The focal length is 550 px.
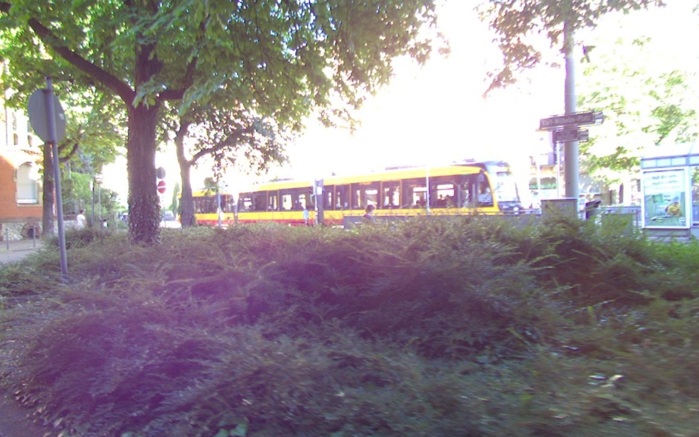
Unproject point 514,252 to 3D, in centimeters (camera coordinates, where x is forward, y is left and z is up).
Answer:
(504, -141, -29)

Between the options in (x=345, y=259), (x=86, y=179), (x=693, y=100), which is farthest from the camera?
(x=86, y=179)

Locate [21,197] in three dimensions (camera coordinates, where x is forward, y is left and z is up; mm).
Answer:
(30631, 19390, 1193)

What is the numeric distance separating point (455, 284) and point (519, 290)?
1.67 feet

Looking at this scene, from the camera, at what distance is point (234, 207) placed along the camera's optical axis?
145 feet

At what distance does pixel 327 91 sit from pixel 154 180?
4.50 metres

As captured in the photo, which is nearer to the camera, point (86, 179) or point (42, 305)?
point (42, 305)

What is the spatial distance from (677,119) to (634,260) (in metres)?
34.9

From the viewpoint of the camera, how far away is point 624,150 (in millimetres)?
39834

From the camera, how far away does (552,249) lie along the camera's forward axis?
19.6ft

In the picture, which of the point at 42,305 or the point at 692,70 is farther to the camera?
the point at 692,70

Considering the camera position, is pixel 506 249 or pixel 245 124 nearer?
pixel 506 249

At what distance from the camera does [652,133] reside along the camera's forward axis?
37.2 meters

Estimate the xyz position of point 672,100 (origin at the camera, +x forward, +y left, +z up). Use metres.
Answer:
(35.50, -19.01, 6.84)

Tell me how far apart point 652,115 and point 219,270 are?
39.8 metres

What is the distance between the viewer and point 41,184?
31.7m

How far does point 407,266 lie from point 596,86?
40.7m

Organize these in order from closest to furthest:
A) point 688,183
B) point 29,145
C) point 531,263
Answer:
point 531,263 → point 688,183 → point 29,145

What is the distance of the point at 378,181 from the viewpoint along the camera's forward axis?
3148 centimetres

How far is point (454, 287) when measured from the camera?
4.43m

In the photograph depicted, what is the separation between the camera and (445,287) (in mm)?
4512

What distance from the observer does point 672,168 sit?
18.6 m

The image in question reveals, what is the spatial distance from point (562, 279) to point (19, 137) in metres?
33.2
